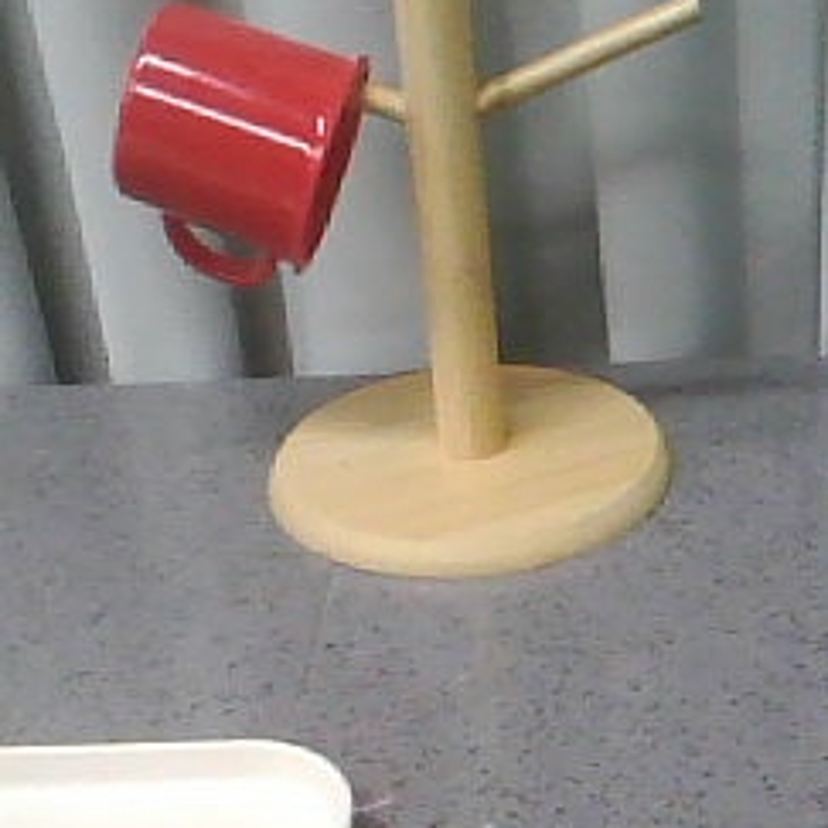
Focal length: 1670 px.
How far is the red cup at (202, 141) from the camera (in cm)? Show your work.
Physical size: about 7.1 cm
Opposite edges: (122, 115), (339, 185)
Size in the image = sqrt((339 - 122)^2 + (185 - 115)^2) = 228 px
Distance from the camera = focal length * physical size / size in the image = 1670 * 7.1 / 228 = 52.0 cm
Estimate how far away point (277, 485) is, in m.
0.612
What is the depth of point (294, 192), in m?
0.533
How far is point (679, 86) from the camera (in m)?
0.651
